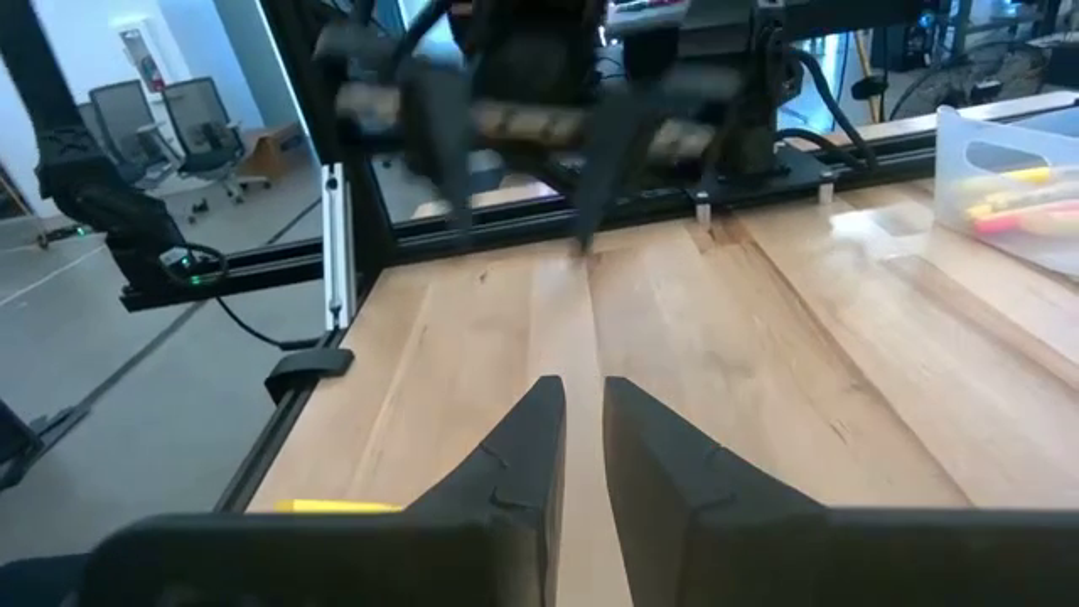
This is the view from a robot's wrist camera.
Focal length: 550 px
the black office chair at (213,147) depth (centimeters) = 385.8
